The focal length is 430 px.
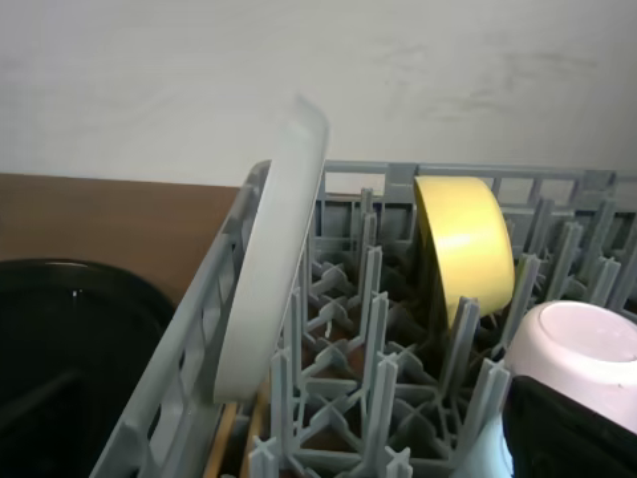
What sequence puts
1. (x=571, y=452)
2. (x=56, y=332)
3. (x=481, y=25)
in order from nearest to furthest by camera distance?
(x=571, y=452) < (x=56, y=332) < (x=481, y=25)

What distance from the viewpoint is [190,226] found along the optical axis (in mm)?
532

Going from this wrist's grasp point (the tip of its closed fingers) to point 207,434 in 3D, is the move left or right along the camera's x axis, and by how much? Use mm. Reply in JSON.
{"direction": "left", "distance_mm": 60}

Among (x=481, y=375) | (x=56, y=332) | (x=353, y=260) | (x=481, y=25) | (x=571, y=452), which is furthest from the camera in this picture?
(x=481, y=25)

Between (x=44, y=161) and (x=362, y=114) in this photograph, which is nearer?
(x=362, y=114)

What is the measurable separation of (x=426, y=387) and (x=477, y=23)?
42.7 cm

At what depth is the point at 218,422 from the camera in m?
0.263

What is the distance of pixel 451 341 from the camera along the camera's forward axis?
27.4 centimetres

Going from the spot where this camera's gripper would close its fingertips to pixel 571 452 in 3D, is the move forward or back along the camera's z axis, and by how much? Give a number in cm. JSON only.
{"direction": "back", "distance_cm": 2.0}

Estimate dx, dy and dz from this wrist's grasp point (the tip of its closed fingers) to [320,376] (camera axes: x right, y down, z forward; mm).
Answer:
(6, 64, 216)

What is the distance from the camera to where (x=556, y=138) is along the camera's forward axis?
22.14 inches

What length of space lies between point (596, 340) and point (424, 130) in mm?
419

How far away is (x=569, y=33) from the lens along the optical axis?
1.664 ft

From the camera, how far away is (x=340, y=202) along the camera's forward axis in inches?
17.89

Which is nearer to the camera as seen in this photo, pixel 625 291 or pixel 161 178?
pixel 625 291

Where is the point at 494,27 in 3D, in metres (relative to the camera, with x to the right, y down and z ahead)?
(0.205, -0.248, 0.511)

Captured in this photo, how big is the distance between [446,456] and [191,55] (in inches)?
21.11

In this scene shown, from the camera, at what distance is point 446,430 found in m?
0.268

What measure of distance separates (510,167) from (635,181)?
4.61 inches

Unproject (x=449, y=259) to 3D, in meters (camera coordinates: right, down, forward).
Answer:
(0.085, 0.013, 0.287)

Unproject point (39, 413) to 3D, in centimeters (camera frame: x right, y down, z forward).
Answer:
(-5.0, 3.1, 7.3)

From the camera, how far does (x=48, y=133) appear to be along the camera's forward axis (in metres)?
0.632

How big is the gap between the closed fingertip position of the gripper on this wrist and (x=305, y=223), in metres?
0.101

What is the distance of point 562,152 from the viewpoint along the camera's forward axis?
1.867 feet

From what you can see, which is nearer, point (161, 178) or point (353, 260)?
point (353, 260)

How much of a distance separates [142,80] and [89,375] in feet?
1.391

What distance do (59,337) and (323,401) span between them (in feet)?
0.761
